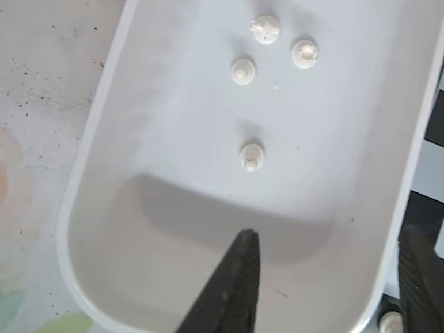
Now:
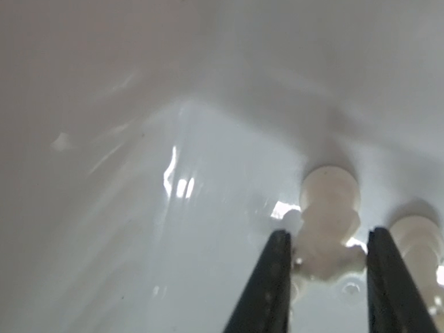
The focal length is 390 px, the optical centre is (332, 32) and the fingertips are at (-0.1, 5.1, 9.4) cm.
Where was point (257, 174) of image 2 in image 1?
[234, 20]
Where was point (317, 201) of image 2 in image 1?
[261, 27]
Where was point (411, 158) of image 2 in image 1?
[302, 13]
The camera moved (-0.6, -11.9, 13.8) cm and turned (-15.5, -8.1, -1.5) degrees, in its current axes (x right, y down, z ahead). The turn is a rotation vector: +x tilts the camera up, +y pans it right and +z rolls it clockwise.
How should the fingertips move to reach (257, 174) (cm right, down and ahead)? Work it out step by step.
In image 1: (234, 20)
Lens distortion: small
Corrected for the turn = (234, 20) rotated by (15.5, 8.1, 1.5) degrees = (290, -90)
Disparity in y = -90 − 174 = -264 px
Pixels from centre = -90 − 32 = -122 px
Depth = (focal length × move down − pixels from centre × move ahead) / disparity = (390 × (-11.9) − (-122) × 13.8) / (-264) = (-4641 − (-1683.6)) / (-264) = -2957.4 / (-264) = 11.2 cm
Right of the camera ≈ -2.2 cm
Down from the camera ≈ 3.8 cm
Offset = (right, down, depth) − fingertips = (-2.2, 3.8, 11.2) − (-0.1, 5.1, 9.4) = (-2.1, -1.3, 1.8) cm
Is that point where the fingertips would close? no
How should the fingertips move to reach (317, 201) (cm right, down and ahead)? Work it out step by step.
In image 1: (261, 27)
Lens distortion: small
Corrected for the turn = (261, 27) rotated by (15.5, 8.1, 1.5) degrees = (317, -82)
Disparity in y = -82 − 201 = -283 px
Pixels from centre = -82 − 32 = -114 px
Depth = (focal length × move down − pixels from centre × move ahead) / disparity = (390 × (-11.9) − (-114) × 13.8) / (-283) = (-4641 − (-1573.2)) / (-283) = -3067.8 / (-283) = 10.8 cm
Right of the camera ≈ -0.4 cm
Down from the camera ≈ 4.4 cm
Offset = (right, down, depth) − fingertips = (-0.4, 4.4, 10.8) − (-0.1, 5.1, 9.4) = (-0.3, -0.7, 1.4) cm
Is that point where the fingertips would close? no
